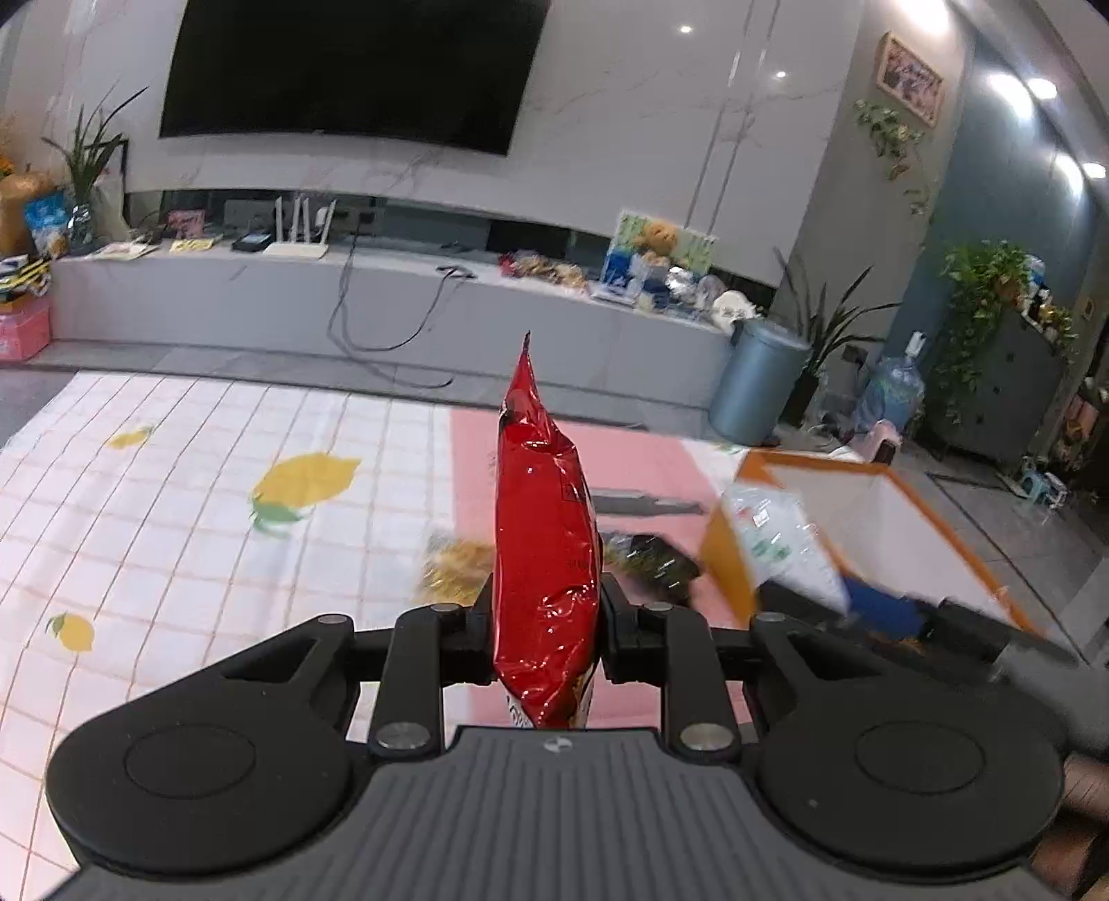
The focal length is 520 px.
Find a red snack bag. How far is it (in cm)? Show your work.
Pixel: (548, 549)
Endpoints: (495, 529), (596, 532)
Size in pixels = sqrt((596 - 495)^2 + (532 - 529)^2) = 101 px
Actual size: about 2.2 cm
Depth = focal length * actual size / size in pixels = 520 * 2.2 / 101 = 11.3 cm
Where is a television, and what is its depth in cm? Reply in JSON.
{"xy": [417, 70], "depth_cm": 115.4}
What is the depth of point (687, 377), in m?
1.745
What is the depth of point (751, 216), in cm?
170.6
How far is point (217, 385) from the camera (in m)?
0.500
